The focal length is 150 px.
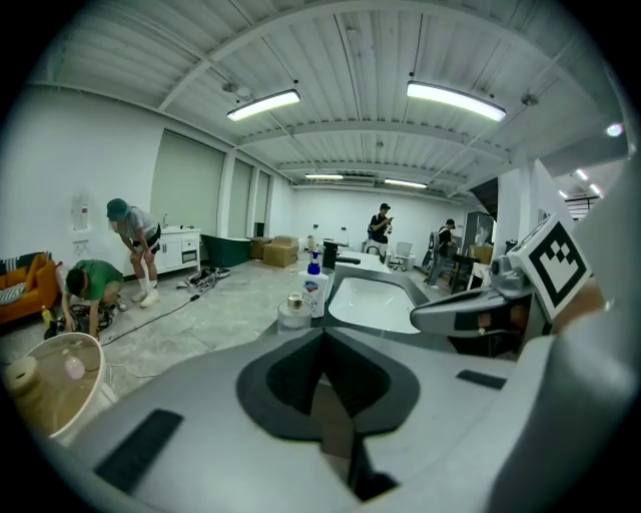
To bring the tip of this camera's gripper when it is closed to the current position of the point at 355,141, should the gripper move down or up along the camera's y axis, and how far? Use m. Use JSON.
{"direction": "up", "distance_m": 2.362}

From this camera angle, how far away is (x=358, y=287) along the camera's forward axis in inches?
29.22

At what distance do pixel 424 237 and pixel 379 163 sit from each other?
108.31 inches

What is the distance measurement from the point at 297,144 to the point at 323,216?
8.871 ft

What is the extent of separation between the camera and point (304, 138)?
264.8 cm

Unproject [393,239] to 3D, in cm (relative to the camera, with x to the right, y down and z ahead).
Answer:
(234.7, -54.2, 463.7)

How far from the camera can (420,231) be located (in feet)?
14.240

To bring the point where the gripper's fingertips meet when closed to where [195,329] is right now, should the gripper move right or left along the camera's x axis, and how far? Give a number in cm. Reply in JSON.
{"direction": "left", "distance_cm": 110.5}

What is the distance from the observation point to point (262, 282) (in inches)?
91.74

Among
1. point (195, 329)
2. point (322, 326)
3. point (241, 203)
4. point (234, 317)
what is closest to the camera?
point (322, 326)

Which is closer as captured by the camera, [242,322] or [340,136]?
[242,322]

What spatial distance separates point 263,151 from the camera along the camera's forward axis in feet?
10.793

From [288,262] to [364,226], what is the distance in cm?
275.3

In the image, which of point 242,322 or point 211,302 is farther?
point 211,302

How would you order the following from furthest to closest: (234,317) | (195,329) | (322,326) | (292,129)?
(292,129)
(234,317)
(195,329)
(322,326)

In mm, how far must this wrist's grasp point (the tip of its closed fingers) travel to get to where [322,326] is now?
244

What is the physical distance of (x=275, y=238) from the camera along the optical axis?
3.578 m

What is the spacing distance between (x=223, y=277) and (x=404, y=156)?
4.320m

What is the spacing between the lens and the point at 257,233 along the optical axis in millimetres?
4597

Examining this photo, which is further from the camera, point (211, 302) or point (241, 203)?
point (241, 203)

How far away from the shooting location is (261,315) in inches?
57.91

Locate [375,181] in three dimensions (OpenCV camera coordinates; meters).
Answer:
(1.732, -2.404, 4.414)

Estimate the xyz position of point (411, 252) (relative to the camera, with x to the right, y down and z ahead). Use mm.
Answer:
(2930, -116, 4496)

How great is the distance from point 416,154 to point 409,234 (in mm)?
2556

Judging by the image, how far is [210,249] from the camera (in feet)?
8.162

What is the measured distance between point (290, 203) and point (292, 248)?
244.7 centimetres

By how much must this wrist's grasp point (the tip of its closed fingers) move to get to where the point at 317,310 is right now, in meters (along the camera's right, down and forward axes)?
(-0.015, 0.076, 0.243)
